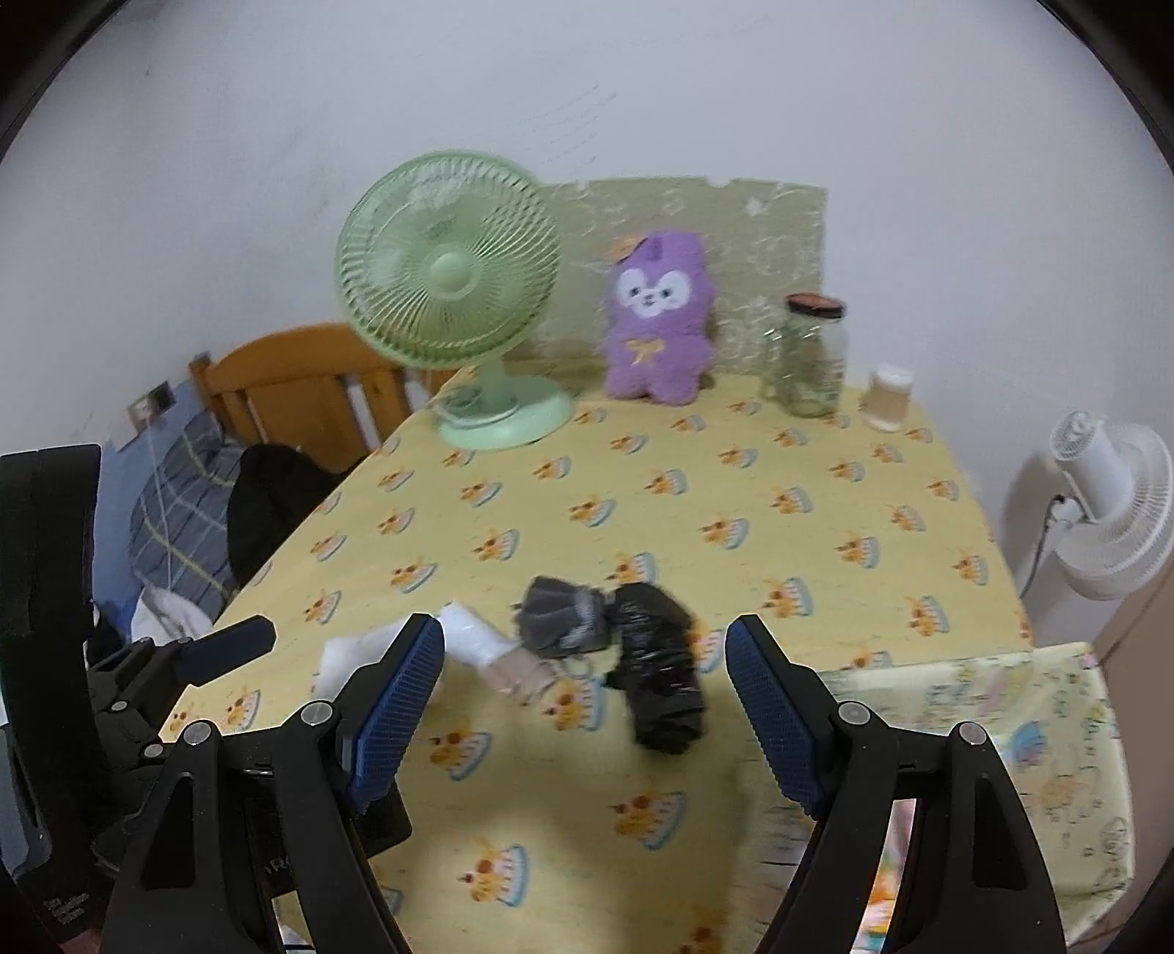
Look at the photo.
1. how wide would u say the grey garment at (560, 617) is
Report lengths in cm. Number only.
5.6
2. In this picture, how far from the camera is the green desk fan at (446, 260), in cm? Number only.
33.0
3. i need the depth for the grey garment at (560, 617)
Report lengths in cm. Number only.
26.5
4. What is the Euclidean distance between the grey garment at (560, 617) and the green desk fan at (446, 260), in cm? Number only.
29.8
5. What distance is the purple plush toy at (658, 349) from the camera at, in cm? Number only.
50.4
